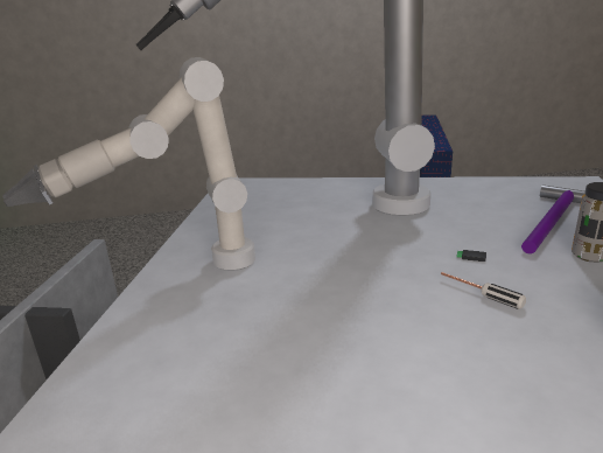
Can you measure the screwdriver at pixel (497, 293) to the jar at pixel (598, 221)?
The Euclidean distance from the screwdriver at pixel (497, 293) to the jar at pixel (598, 221) measures 228 millimeters.
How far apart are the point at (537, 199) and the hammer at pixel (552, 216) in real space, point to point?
The segment joining the point at (537, 199) and the hammer at pixel (552, 216) has a length of 163 millimeters.
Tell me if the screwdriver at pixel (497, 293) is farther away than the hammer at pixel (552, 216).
nope
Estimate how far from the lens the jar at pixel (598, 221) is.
The camera is separated from the jar at pixel (598, 221) by 839 millimeters.
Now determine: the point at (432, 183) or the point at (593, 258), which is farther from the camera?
Between the point at (432, 183) and the point at (593, 258), the one lying at greater depth is the point at (432, 183).
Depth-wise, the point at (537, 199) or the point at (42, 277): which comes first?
In the depth comparison of the point at (537, 199) and the point at (42, 277), the closer one is the point at (537, 199).
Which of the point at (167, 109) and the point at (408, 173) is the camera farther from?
When the point at (167, 109) and the point at (408, 173) are compared by camera distance, the farther is the point at (408, 173).
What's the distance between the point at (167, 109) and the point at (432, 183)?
The distance of the point at (167, 109) from the point at (432, 183) is about 708 millimeters.
